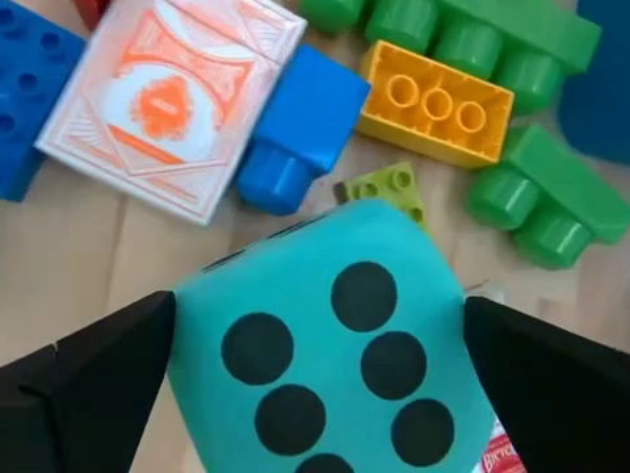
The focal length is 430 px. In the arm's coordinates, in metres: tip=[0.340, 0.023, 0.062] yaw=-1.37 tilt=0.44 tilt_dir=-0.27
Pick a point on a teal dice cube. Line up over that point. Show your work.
Teal dice cube: pixel (324, 380)
Where the gripper would land: (321, 312)
Gap right in the image ~ -0.001 m
Gap up in the image ~ -0.016 m
Image right, in the arm's axes = (cos(yaw), sin(yaw)) = (cos(-1.37), sin(-1.37)) = (0.199, -0.980)
Image up, in the arm's axes = (-sin(yaw), cos(yaw)) = (0.980, 0.199)
Move = gap right * image right + gap up * image up = -0.001 * (0.199, -0.980) + (-0.016) * (0.980, 0.199) = (-0.016, -0.002) m
Goal = tip + move = (0.340, 0.023) + (-0.016, -0.002) = (0.324, 0.021) m
Length of the move = sqrt((-0.016)**2 + (-0.002)**2) = 0.016 m
Lined up already (within 0.02 m)? 0.016 < 0.02, so yes
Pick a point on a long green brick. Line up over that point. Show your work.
Long green brick: pixel (540, 196)
Where the gripper would land: (321, 312)
Gap right in the image ~ 0.112 m
Gap up in the image ~ 0.039 m
Image right, in the arm's axes = (cos(yaw), sin(yaw)) = (cos(-1.37), sin(-1.37)) = (0.199, -0.980)
Image up, in the arm's axes = (-sin(yaw), cos(yaw)) = (0.980, 0.199)
Move = gap right * image right + gap up * image up = 0.112 * (0.199, -0.980) + 0.039 * (0.980, 0.199) = (0.061, -0.102) m
Goal = tip + move = (0.340, 0.023) + (0.061, -0.102) = (0.401, -0.079) m
Length of the move = sqrt(0.061**2 + (-0.102)**2) = 0.119 m
Lined up already (within 0.02 m)? 0.119 >= 0.02, so no
